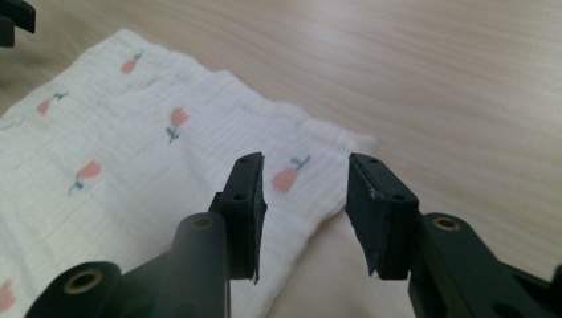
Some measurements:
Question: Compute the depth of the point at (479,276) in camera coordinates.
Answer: Approximately 5.3 centimeters.

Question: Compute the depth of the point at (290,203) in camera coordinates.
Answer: Approximately 15.9 centimeters.

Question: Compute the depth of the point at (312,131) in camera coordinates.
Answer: Approximately 18.1 centimeters.

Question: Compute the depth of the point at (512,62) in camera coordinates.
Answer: Approximately 18.2 centimeters.

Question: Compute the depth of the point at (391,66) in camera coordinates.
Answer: Approximately 19.8 centimeters.

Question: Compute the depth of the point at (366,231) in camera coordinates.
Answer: Approximately 8.5 centimeters.

